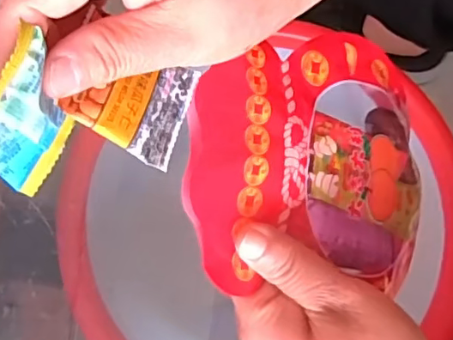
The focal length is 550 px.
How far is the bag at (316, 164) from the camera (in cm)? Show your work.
Opposite edges: (254, 46), (254, 293)
Physical size ≈ 13.2 cm
Size in pixels = 293 − 46 = 247 px
Depth = focal length × physical size / size in pixels = 550 × 13.2 / 247 = 29.4 cm
